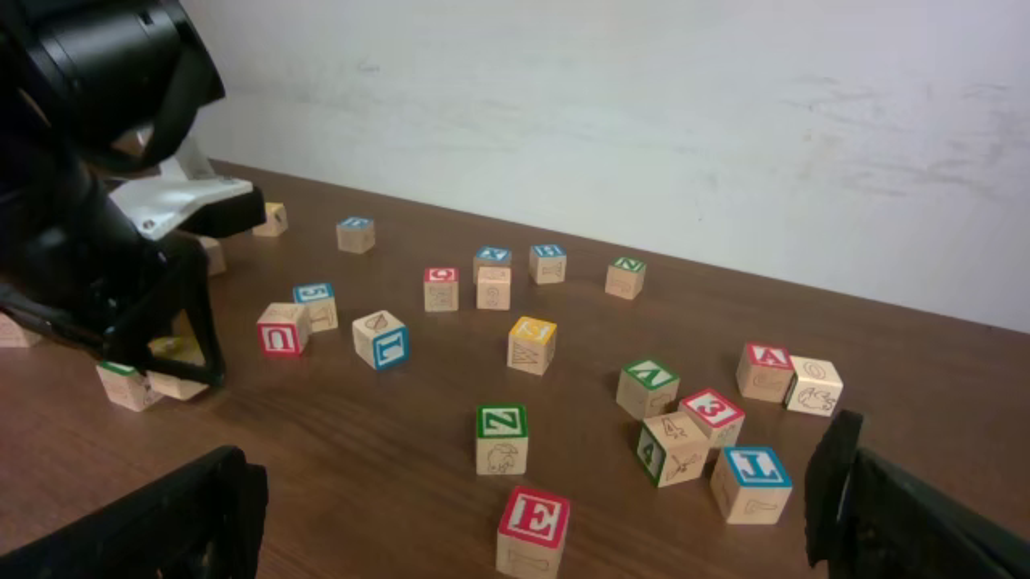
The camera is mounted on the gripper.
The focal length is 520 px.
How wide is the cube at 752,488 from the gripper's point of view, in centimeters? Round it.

~4 centimeters

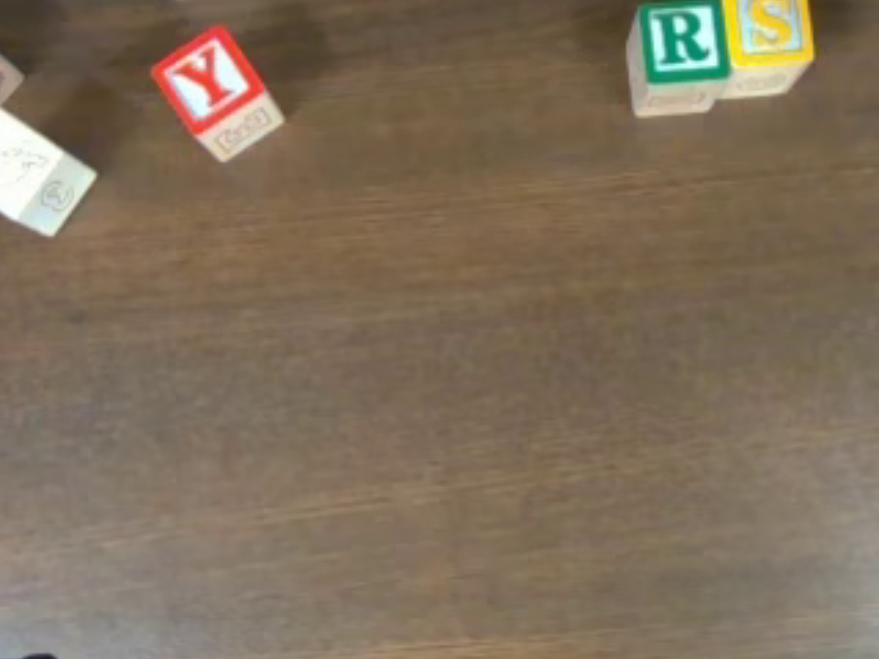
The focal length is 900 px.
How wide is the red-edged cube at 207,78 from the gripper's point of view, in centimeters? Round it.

~3 centimeters

